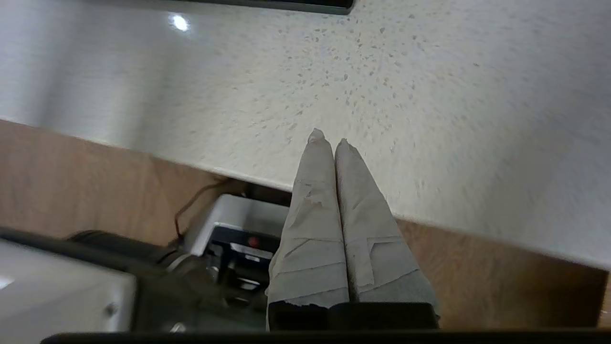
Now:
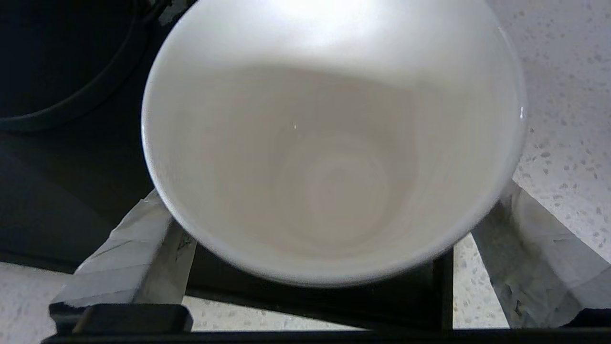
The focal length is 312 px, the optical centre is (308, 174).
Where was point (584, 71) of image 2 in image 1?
out of view
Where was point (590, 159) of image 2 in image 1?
out of view
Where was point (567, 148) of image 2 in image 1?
out of view
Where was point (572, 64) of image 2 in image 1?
out of view
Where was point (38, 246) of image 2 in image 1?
out of view
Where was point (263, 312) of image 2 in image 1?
[266, 10]
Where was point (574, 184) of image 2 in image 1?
out of view
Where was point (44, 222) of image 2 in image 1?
out of view
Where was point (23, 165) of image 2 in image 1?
out of view
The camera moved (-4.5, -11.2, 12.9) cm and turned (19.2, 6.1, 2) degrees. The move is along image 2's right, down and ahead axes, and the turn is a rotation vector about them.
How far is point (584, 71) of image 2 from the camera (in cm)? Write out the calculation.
Same point in image 1: out of view, so can't triangulate
Depth ≈ 15.9 cm
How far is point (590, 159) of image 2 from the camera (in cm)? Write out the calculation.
Same point in image 1: out of view, so can't triangulate
Depth ≈ 14.9 cm
